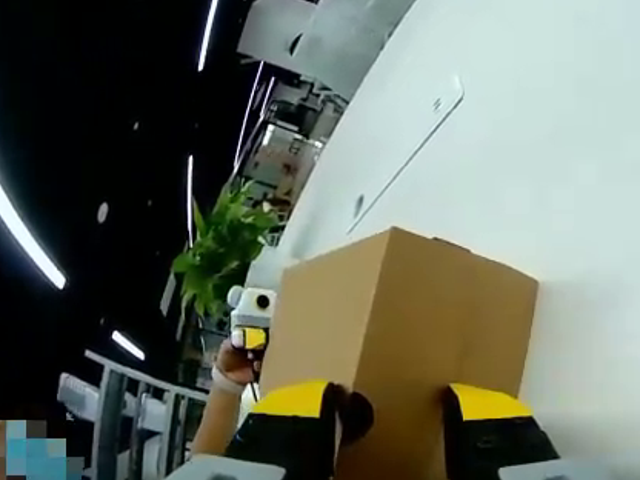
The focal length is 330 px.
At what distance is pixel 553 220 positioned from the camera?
5.44 inches

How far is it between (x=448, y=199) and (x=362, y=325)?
0.179 meters

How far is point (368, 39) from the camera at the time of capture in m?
0.837

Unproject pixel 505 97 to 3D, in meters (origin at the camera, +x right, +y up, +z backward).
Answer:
(0.141, 0.114, -0.206)

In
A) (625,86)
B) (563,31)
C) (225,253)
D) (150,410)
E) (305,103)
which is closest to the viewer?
(625,86)

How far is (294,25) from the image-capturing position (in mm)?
4303

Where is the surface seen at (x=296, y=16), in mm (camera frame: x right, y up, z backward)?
(-525, 3499, -4229)

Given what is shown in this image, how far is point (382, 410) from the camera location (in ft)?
0.337

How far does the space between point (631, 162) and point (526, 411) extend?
121 millimetres

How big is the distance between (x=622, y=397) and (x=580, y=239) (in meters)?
0.079

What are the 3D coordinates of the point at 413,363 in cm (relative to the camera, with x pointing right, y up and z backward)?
(3.3, -4.5, -10.8)

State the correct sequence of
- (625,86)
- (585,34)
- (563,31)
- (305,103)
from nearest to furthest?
(625,86) < (585,34) < (563,31) < (305,103)

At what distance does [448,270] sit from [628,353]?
8.6 centimetres

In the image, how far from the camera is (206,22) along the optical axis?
3.437m

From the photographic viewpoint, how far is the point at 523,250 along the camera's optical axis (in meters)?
0.155

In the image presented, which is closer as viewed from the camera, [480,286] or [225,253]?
[480,286]

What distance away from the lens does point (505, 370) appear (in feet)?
0.397

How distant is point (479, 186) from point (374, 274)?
148 millimetres

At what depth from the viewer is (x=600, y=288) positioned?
0.100m

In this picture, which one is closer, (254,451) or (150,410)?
(254,451)

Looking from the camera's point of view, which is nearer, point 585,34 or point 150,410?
point 585,34

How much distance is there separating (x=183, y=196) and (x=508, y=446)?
197.27 inches

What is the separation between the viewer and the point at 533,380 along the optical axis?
0.120 meters
